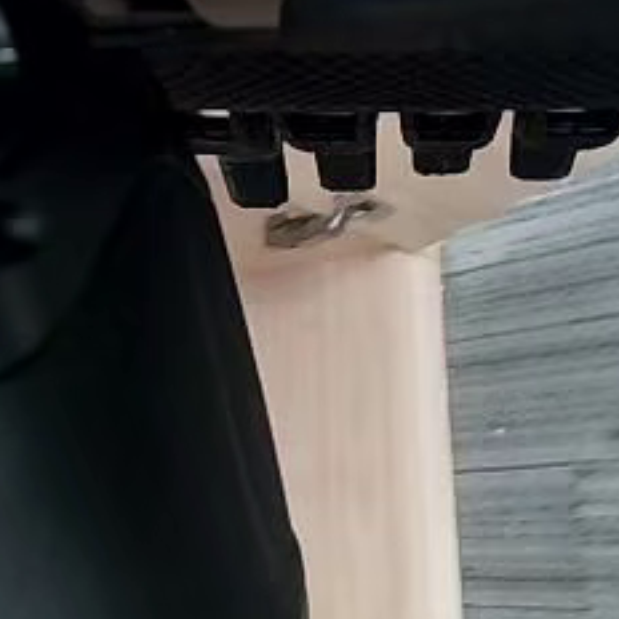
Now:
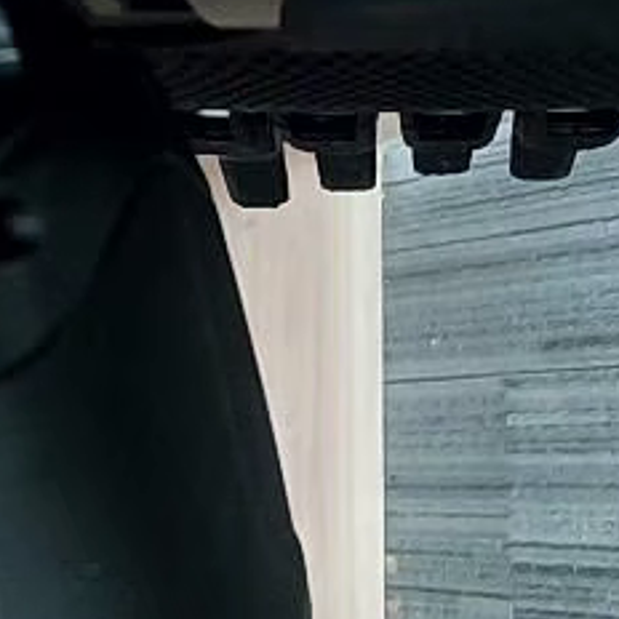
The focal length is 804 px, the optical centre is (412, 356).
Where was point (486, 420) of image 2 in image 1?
[558, 510]
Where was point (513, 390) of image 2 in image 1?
[584, 480]
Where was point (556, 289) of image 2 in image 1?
out of view
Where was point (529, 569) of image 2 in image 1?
out of view
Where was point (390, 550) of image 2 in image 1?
out of view
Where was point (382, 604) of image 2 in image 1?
out of view
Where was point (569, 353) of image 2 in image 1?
out of view
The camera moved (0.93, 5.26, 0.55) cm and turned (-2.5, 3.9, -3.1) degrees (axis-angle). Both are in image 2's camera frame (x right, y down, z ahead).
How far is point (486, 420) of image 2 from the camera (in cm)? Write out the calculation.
Match in image 1: (558, 510)
Lens distortion: small
With the camera's turn undone = (558, 510) rotated by (2.5, -3.9, 3.1) degrees = (494, 479)
Disparity in y = 479 - 420 = 59 px
Pixels from centre = 479 - 356 = 123 px
Depth = (focal length * move down - pixels from centre * move ahead) / disparity = (804 * 5.26 - 123 * 0.55) / 59 = (4229.04 - 67.65) / 59 = 4161.39 / 59 = 70.5 cm
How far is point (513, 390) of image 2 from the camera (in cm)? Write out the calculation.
Match in image 1: (584, 480)
Lens distortion: small
With the camera's turn undone = (584, 480) rotated by (2.5, -3.9, 3.1) degrees = (521, 451)
Disparity in y = 451 - 390 = 61 px
Pixels from centre = 451 - 356 = 95 px
Depth = (focal length * move down - pixels from centre * move ahead) / disparity = (804 * 5.26 - 95 * 0.55) / 61 = (4229.04 - 52.25) / 61 = 4176.79 / 61 = 68.5 cm
